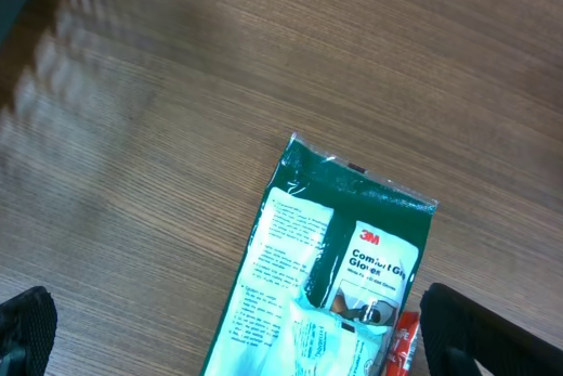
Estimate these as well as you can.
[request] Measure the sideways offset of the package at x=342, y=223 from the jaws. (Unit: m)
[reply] Right by 0.080 m.
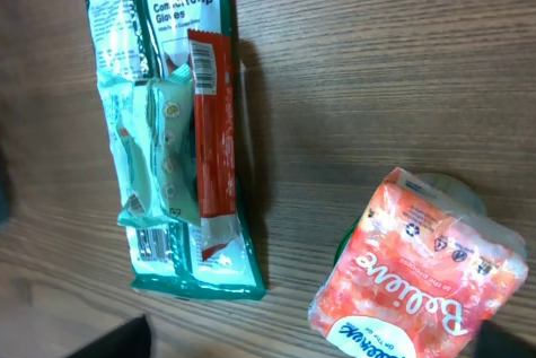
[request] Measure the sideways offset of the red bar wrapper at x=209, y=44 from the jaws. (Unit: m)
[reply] Left by 0.068 m.
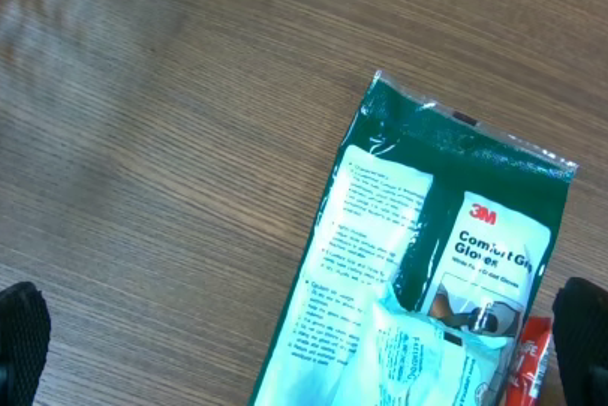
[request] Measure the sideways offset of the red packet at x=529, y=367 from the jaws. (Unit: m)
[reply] Right by 0.115 m.
